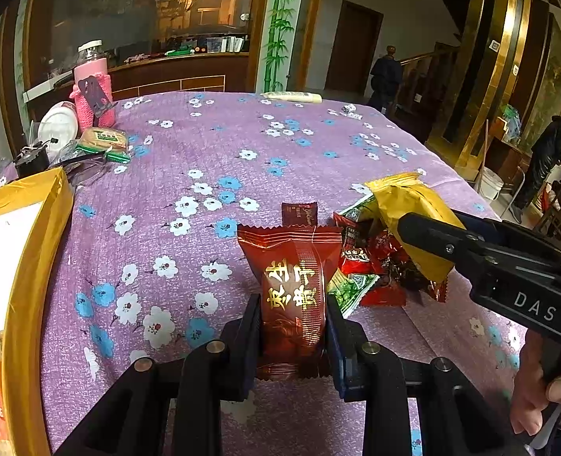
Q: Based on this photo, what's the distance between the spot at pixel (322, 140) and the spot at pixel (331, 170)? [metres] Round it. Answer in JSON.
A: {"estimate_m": 0.09}
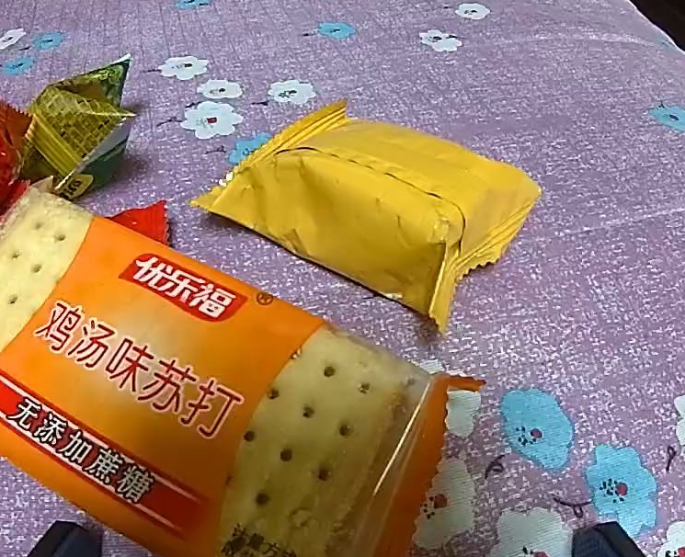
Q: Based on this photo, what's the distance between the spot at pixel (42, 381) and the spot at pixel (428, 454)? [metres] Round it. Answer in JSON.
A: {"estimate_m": 0.08}
